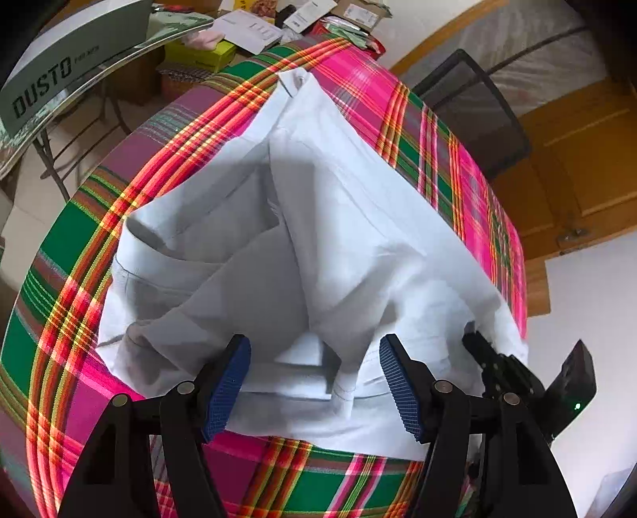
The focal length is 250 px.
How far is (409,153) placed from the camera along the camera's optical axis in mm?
268

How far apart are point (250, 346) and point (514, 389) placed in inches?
9.99

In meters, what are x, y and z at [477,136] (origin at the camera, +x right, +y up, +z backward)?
(1.106, 0.959, -1.244)

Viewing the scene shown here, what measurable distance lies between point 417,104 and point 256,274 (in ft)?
1.44

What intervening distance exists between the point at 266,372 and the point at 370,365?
0.224ft

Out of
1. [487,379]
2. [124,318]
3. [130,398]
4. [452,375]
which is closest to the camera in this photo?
[130,398]

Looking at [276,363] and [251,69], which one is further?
[251,69]

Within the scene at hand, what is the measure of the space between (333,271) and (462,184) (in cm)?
34.1

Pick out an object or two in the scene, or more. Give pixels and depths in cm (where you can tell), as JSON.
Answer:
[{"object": "pale blue-white garment", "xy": [359, 239], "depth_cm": 16.2}, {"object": "plaid tablecloth", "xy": [71, 246]}]

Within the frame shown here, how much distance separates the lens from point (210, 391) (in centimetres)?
7.3

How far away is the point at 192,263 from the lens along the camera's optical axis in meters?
0.11

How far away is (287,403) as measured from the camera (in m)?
0.12

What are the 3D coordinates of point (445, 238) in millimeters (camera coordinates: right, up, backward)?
(137, 38, -239)

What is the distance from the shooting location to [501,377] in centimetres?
17.9

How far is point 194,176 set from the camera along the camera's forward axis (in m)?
0.12

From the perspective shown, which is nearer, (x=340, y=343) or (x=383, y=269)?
(x=340, y=343)

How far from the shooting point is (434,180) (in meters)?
0.28

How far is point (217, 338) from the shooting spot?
10.9 cm
